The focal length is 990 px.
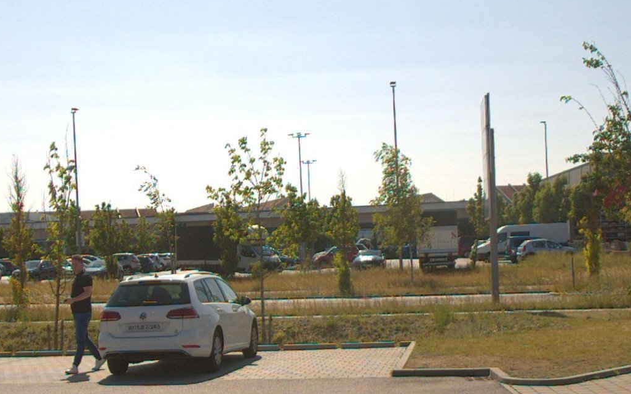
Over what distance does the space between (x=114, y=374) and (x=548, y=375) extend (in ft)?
21.4

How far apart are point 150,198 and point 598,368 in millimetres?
43108

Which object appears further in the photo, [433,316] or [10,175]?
[10,175]

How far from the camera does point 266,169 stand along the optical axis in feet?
76.4

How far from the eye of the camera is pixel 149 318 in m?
14.2

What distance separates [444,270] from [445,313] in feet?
104

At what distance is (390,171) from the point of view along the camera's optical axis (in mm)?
52575

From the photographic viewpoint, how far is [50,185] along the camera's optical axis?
78.2ft

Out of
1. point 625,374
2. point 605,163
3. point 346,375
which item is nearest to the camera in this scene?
point 625,374

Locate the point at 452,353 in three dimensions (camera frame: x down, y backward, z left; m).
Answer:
(2.33, -15.45, -2.12)

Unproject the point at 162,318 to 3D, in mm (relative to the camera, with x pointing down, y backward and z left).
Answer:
(1667, -14205, 2208)

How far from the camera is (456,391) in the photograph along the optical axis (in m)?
11.5

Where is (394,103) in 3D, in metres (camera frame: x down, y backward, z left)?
(-5.19, -58.87, -4.59)

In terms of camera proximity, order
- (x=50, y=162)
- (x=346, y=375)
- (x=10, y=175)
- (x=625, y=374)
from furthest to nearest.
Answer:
(x=10, y=175)
(x=50, y=162)
(x=346, y=375)
(x=625, y=374)

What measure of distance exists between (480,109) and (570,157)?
9928 millimetres

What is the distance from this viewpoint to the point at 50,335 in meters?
23.7

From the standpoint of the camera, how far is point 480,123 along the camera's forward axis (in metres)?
32.1

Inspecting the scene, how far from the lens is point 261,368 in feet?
49.8

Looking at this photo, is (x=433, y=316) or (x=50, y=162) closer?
(x=50, y=162)

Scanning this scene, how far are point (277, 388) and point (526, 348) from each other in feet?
16.4

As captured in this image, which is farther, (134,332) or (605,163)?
(605,163)

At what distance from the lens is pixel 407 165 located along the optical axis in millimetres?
52732

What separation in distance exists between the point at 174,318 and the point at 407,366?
338cm
